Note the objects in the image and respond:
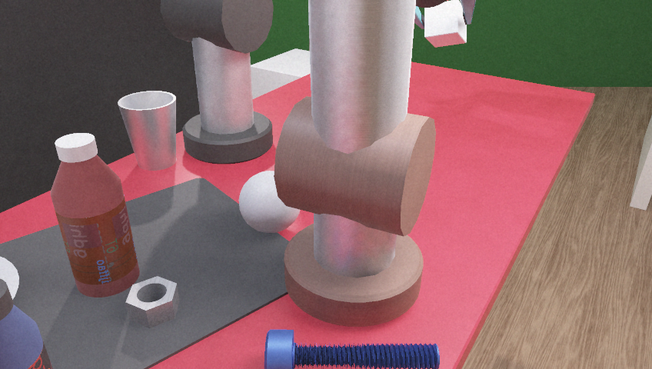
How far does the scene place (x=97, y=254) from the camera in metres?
0.448

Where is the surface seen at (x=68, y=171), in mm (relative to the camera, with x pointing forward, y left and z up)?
(421, 210, 11)

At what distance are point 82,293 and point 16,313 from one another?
171mm

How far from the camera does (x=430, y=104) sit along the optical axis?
924 millimetres

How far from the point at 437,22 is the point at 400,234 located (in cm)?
32.2

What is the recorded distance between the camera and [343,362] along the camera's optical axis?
389 millimetres

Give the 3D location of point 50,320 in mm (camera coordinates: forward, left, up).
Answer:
(445, 237, -117)

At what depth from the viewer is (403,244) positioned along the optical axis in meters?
0.489

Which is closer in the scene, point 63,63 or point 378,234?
point 378,234

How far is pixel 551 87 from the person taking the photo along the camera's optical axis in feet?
3.344

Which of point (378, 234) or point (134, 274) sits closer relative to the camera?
point (378, 234)

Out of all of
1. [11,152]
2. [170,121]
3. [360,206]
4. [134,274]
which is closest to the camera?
[360,206]

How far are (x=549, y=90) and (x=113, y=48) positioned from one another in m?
0.884

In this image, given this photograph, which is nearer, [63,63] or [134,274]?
[134,274]

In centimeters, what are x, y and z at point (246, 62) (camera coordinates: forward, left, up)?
(68.9, 10.6, 16.2)

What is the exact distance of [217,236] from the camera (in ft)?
1.826

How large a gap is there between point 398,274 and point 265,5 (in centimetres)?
40.1

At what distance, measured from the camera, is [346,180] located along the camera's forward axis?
388mm

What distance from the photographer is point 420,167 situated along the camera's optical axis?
409 millimetres

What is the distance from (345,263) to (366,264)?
0.058 ft

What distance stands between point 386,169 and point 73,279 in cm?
32.3

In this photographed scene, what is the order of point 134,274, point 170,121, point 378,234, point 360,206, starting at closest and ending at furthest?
point 360,206 → point 378,234 → point 134,274 → point 170,121

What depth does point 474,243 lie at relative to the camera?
0.557m
